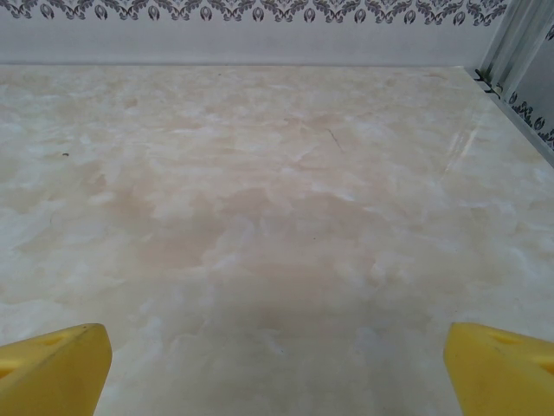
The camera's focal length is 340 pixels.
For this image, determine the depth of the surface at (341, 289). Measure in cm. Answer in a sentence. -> The distance between the lens and the surface at (341, 289) is 19.9 cm.
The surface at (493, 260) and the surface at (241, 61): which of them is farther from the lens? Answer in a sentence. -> Checking the surface at (493, 260) against the surface at (241, 61), the farther from the camera turns out to be the surface at (241, 61).
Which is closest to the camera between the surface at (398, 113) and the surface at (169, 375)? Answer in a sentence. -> Looking at the surface at (398, 113) and the surface at (169, 375), the camera sits closer to the surface at (169, 375).
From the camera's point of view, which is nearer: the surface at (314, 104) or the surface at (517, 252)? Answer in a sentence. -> Of the two, the surface at (314, 104) and the surface at (517, 252), the one nearest the camera is the surface at (517, 252).
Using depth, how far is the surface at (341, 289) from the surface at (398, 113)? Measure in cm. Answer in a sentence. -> The surface at (341, 289) and the surface at (398, 113) are 21.1 cm apart.
